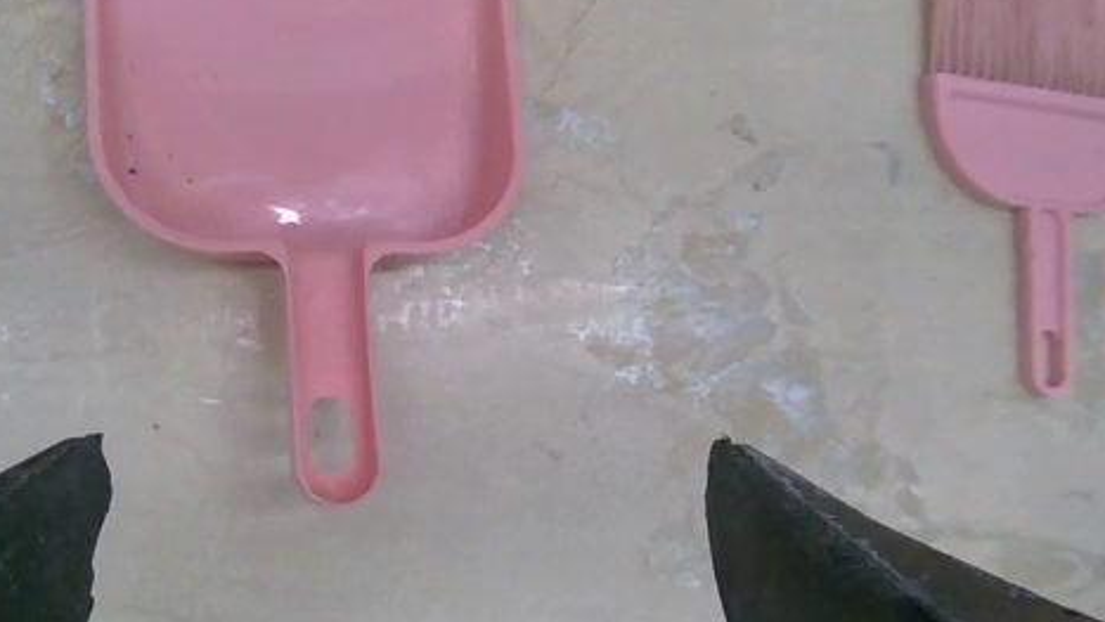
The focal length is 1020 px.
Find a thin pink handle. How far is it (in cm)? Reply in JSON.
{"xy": [322, 273], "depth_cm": 32.9}
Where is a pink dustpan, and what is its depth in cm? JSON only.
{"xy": [301, 43], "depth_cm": 35.2}
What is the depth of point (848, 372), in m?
0.402
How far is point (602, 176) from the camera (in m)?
0.380
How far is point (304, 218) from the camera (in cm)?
34.7
